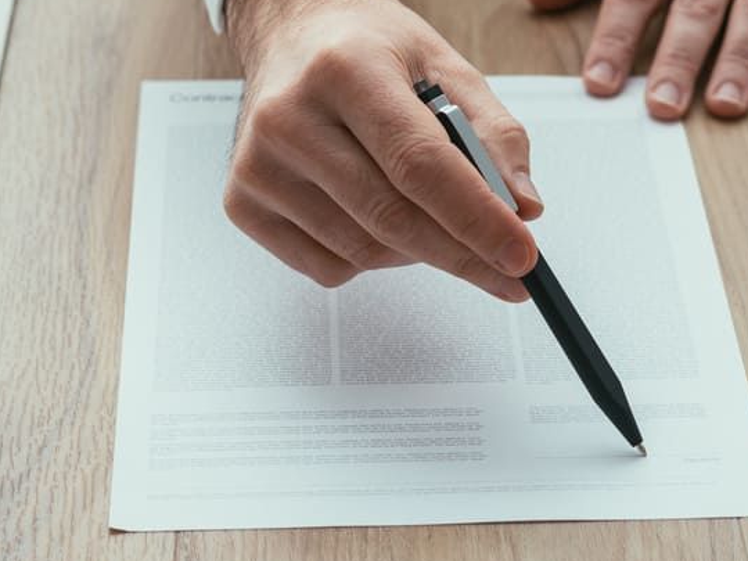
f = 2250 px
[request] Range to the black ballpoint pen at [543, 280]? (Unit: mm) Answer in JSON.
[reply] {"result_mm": 721}
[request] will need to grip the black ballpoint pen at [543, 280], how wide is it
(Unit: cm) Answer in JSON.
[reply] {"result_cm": 1.1}
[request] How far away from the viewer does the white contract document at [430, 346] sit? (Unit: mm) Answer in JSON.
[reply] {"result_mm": 753}
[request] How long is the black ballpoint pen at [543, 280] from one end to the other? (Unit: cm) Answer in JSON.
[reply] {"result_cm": 13.6}
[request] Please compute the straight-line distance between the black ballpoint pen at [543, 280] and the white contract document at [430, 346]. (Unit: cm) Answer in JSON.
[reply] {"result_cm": 5.5}
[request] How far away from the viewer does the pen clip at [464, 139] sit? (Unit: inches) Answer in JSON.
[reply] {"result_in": 28.8}
